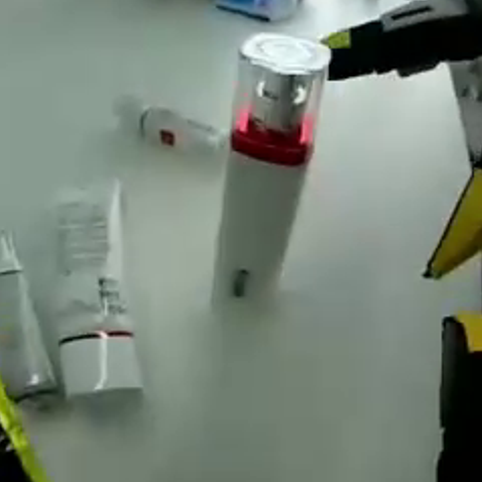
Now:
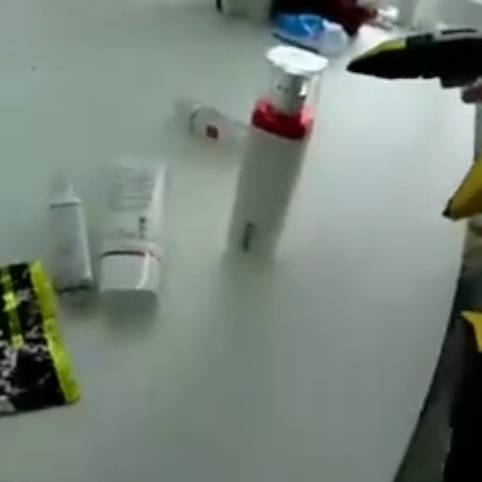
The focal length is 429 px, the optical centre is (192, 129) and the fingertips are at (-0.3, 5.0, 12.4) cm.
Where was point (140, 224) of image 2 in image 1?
[100, 288]
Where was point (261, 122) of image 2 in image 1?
[244, 146]
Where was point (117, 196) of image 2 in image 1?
[67, 249]
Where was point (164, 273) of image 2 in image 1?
[140, 344]
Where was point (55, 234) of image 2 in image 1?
out of view
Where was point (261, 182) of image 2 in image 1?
[252, 219]
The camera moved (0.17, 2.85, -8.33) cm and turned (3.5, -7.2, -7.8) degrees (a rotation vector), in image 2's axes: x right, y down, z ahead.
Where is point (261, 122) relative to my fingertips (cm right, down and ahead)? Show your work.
Match in image 1: (244, 146)
Lens distortion: small
Corrected for the turn = (244, 146) rotated by (-3.5, 7.2, 7.8) degrees = (295, 184)
Disparity in y = 184 - 122 = 62 px
Pixels from centre = 184 - 129 = 55 px
Depth = (focal length * move down - pixels from centre * move ahead) / disparity = (429 * 2.85 - 55 * (-8.33)) / 62 = (1222.65 - (-458.15)) / 62 = 1680.8 / 62 = 27.1 cm
Right of the camera = (x - centre x) * depth / focal length = (261 - 192) * 27.1 / 429 = 4.4 cm
Down from the camera = (y - centre y) * depth / focal length = (122 - 129) * 27.1 / 429 = -0.4 cm
From the fingertips = (right, down, depth) - fingertips = (4.4, -0.4, 27.1) - (-0.3, 5.0, 12.4) = (4.7, -5.4, 14.7) cm
If I closed now, would that point be between the fingertips? no
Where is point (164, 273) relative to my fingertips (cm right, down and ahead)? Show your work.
Match in image 1: (140, 344)
Lens distortion: too large to triangulate
Depth by eye ≈ 31.0 cm
Right of the camera ≈ -2.1 cm
Down from the camera ≈ 10.9 cm
From the fingertips = (right, down, depth) - fingertips = (-2.1, 10.9, 31.0) - (-0.3, 5.0, 12.4) = (-1.8, 5.9, 18.6) cm
If I closed now, would that point be between the fingertips? no
